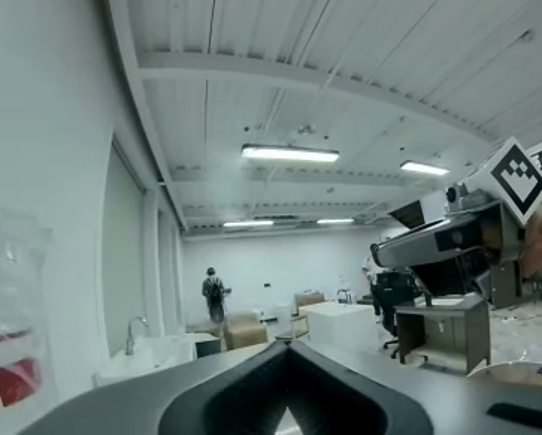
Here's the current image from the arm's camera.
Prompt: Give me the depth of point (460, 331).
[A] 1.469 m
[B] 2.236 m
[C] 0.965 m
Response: [A] 1.469 m

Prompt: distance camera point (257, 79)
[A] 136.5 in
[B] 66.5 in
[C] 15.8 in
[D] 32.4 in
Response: [B] 66.5 in

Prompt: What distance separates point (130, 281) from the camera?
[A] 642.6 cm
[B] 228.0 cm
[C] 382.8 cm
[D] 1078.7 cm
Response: [B] 228.0 cm

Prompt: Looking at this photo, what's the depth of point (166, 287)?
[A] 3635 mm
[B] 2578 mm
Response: [A] 3635 mm

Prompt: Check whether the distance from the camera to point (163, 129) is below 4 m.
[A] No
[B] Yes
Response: [B] Yes

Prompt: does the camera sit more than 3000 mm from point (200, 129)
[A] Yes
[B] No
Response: [B] No

